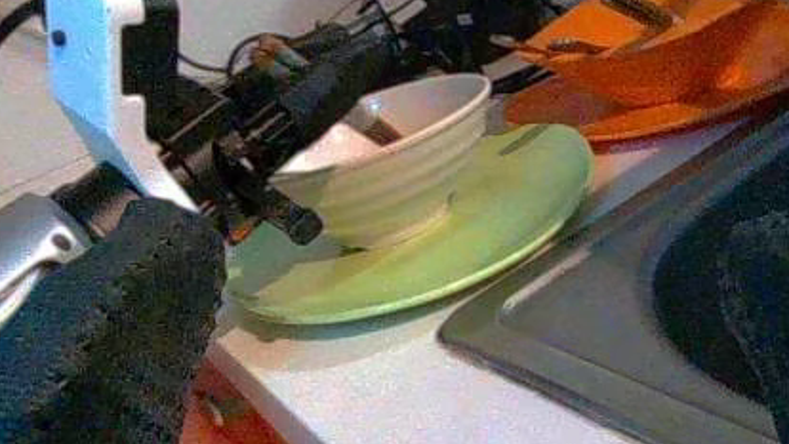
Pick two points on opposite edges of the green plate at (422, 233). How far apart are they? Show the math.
Real size ≈ 20.4 cm
Edge pixels: (242, 305), (591, 167)
Apparent size = √((591 − 242)² + (305 − 167)²) = 375 px
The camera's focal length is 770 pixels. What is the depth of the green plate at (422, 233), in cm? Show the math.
Depth = focal length × real size ÷ apparent size = 770 × 20.4 ÷ 375 = 41.9 cm
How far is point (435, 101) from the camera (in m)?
0.480
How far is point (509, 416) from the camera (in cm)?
26.7
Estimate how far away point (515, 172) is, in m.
0.451
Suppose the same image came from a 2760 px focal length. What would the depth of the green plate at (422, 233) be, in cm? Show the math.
Depth = focal length × real size ÷ apparent size = 2760 × 20.4 ÷ 375 = 150.1 cm
